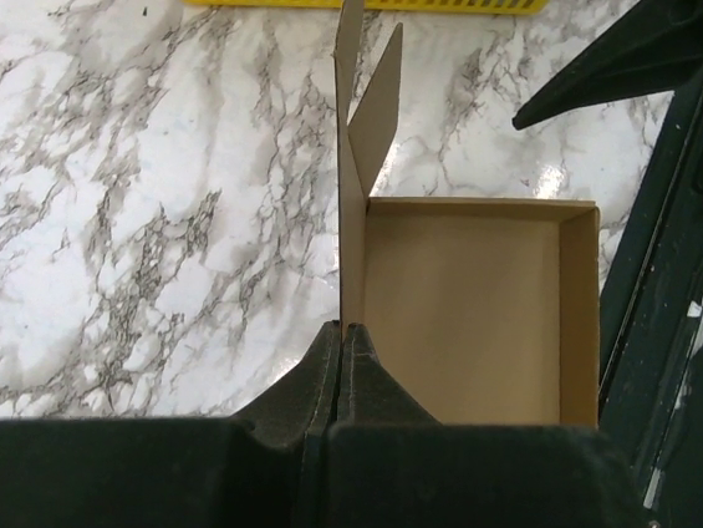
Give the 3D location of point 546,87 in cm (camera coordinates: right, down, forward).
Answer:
(8.8, -7.9, 21.7)

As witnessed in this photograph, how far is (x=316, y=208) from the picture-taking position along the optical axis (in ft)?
1.552

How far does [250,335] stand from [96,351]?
139 millimetres

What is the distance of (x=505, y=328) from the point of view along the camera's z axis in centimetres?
43.5

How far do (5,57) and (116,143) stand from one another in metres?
0.149

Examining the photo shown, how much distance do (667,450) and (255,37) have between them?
56.6 centimetres

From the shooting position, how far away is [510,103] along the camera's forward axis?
49.9 cm

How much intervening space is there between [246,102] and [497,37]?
0.272m

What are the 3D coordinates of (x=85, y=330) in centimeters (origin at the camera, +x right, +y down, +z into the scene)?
(-24.2, 6.1, 44.6)

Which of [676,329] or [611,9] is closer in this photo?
[676,329]

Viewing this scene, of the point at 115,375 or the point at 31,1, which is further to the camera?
the point at 31,1

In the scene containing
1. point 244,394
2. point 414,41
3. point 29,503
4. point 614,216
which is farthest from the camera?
point 414,41

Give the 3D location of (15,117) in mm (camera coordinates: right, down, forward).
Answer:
(-330, -144, 487)

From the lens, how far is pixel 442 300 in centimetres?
43.8

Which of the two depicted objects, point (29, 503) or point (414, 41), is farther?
point (414, 41)

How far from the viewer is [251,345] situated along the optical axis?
0.446m

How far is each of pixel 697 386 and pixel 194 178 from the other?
51.8 cm

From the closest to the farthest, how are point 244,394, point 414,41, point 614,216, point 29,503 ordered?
point 29,503 → point 244,394 → point 614,216 → point 414,41

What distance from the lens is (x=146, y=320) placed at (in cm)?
44.9

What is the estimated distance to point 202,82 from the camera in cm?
49.7

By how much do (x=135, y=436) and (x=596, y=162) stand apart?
0.539m

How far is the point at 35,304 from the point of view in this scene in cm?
45.0

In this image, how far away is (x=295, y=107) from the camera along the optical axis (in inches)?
19.43
